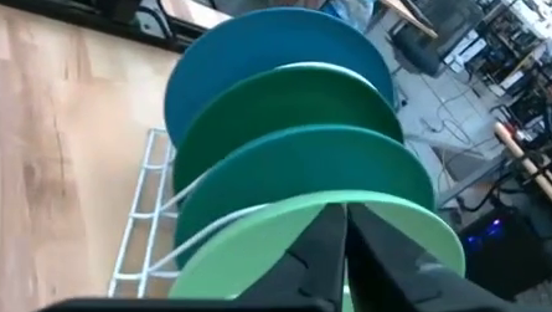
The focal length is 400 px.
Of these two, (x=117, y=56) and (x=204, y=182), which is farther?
(x=117, y=56)

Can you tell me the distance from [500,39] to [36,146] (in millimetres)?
4938

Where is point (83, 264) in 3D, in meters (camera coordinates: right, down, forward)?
(-0.175, 0.099, 0.382)

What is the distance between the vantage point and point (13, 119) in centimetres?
43.9

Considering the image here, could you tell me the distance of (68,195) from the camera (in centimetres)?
41.7

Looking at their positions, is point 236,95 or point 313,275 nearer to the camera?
point 313,275

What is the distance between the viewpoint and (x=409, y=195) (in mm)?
353

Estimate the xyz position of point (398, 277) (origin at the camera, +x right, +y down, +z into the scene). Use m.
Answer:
(0.020, 0.020, 0.064)

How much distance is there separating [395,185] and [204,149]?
0.592 ft

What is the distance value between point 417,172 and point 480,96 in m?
4.626

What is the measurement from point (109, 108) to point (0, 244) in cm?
21.6

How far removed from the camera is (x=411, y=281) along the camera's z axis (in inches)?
2.46

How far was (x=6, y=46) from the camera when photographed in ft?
1.628

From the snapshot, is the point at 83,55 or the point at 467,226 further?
the point at 467,226

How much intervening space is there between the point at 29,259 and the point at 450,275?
385 millimetres

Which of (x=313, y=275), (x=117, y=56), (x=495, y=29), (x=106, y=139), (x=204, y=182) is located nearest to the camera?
(x=313, y=275)

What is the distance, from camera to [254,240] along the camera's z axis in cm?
27.7

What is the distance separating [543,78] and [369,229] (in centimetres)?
493.1

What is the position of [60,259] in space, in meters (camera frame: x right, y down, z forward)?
(-0.191, 0.092, 0.373)

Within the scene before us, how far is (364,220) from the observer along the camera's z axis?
9.0 centimetres

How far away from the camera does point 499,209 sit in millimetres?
2377

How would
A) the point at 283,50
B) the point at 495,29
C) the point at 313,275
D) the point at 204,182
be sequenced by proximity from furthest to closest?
the point at 495,29, the point at 283,50, the point at 204,182, the point at 313,275

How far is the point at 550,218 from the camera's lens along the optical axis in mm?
2158
